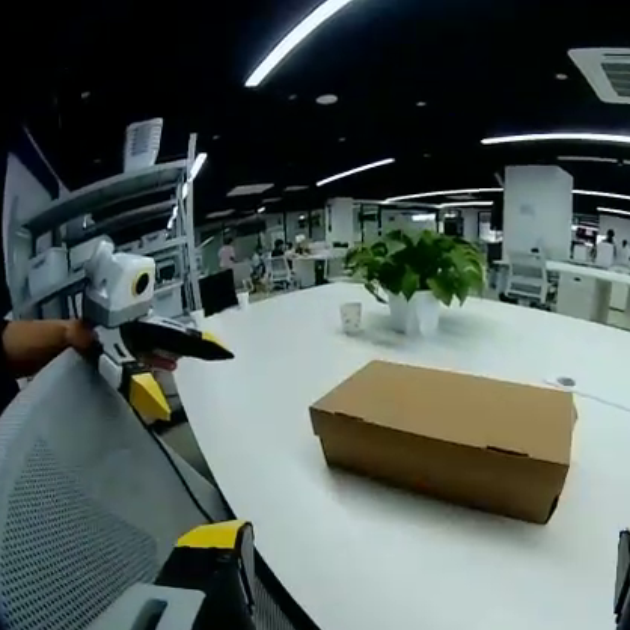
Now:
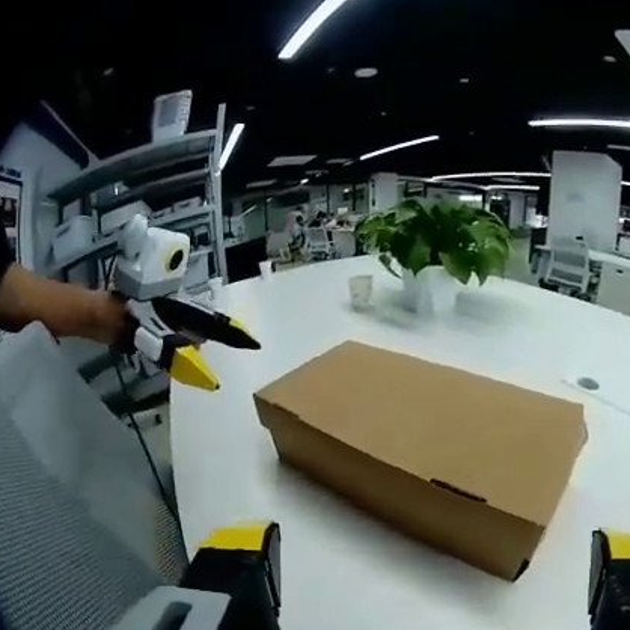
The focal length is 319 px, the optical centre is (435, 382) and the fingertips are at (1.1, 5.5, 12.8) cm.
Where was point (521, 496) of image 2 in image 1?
[549, 451]
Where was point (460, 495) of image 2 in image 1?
[507, 454]
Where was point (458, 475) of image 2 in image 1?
[500, 442]
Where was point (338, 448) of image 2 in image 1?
[394, 439]
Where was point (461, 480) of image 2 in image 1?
[504, 445]
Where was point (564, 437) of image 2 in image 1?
[563, 415]
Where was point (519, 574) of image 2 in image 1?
[550, 515]
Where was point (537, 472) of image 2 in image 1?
[553, 436]
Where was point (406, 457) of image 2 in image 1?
[459, 436]
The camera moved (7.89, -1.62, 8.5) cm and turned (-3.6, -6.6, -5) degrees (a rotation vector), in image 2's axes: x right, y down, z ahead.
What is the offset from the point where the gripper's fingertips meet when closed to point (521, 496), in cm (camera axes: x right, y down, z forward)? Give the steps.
Match in image 1: (549, 451)
Lens distortion: small
With the camera's turn undone = (549, 451) rotated by (3.6, 6.6, 5) degrees = (585, 445)
Parallax in x = 585 - 521 = 64 px
Pixels from centre = 585 - 435 = 150 px
Depth = (focal length · move right - pixels from centre · move ahead) / parallax = (319 · 7.89 - 150 · 8.5) / 64 = (2516.91 - 1275) / 64 = 1241.91 / 64 = 19.4 cm
Right of the camera ≈ 5.7 cm
Down from the camera ≈ 7.5 cm
From the fingertips = (right, down, depth) - fingertips = (5.7, 7.5, 19.4) - (1.1, 5.5, 12.8) = (4.6, 2.0, 6.6) cm
Would the fingertips close on that exact spot? no
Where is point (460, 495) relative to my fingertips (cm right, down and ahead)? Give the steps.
Match in image 1: (507, 454)
Lens distortion: small
With the camera's turn undone = (507, 454) rotated by (3.6, 6.6, 5) degrees = (540, 443)
Parallax in x = 540 - 460 = 80 px
Pixels from centre = 540 - 435 = 105 px
Depth = (focal length · move right - pixels from centre · move ahead) / parallax = (319 · 7.89 - 105 · 8.5) / 80 = (2516.91 - 892.5) / 80 = 1624.41 / 80 = 20.3 cm
Right of the camera ≈ 1.7 cm
Down from the camera ≈ 7.6 cm
From the fingertips = (right, down, depth) - fingertips = (1.7, 7.6, 20.3) - (1.1, 5.5, 12.8) = (0.6, 2.1, 7.5) cm
Would the fingertips close on that exact spot? no
